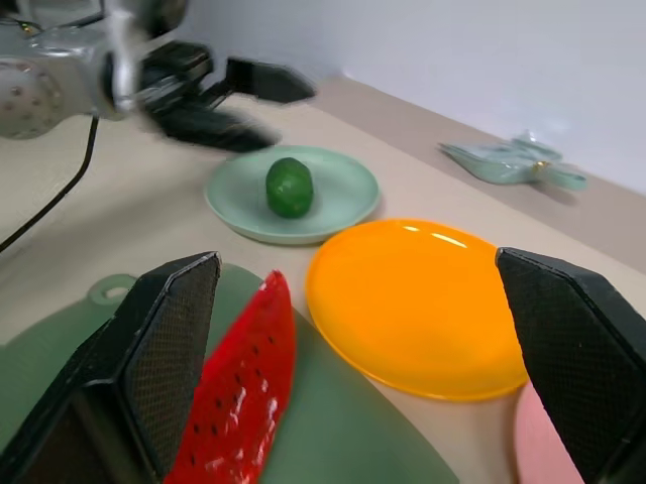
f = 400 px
Looking through the camera, the bumpy dark-green ball near (291, 188) is about 0.415 m away.
Weighing pixel (587, 307) against pixel (267, 381) for camera distance, the nearer is pixel (587, 307).
The picture puts pixel (527, 204) at a depth of 0.481 m.
Relative to the camera, pixel (56, 54) sits at a depth of 0.259 m.
When pixel (362, 412) and pixel (621, 319) are compared by distance to the camera, the closer is pixel (621, 319).
The camera depth at pixel (223, 130) is 0.269 m.
Taking depth into account, pixel (527, 204) and the bumpy dark-green ball near (291, 188) are 0.290 m apart.
Pixel (621, 319) lies at a distance from pixel (267, 381) of about 0.204 m.
